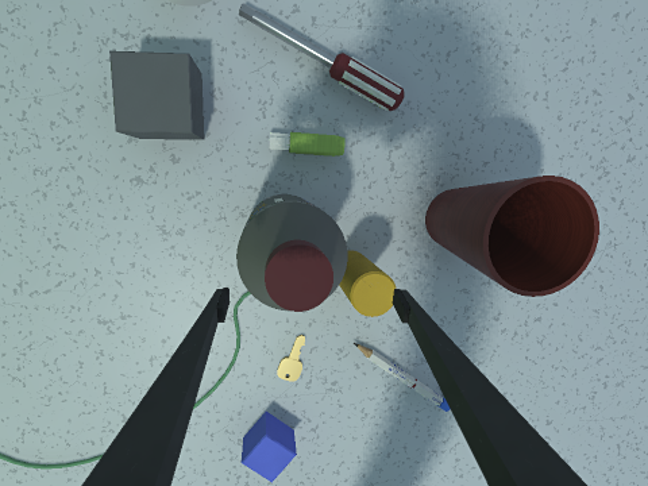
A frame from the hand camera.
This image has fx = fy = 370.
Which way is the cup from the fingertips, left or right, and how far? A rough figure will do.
16 cm right
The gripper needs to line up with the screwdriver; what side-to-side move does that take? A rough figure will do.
3 cm right
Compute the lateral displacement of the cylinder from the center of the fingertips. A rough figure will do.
4 cm right
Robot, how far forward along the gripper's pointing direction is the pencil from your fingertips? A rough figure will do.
12 cm
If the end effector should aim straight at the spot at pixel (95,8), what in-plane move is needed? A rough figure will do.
14 cm left; 13 cm up
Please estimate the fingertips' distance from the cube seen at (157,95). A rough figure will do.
17 cm
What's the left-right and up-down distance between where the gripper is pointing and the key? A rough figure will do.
1 cm left; 14 cm down
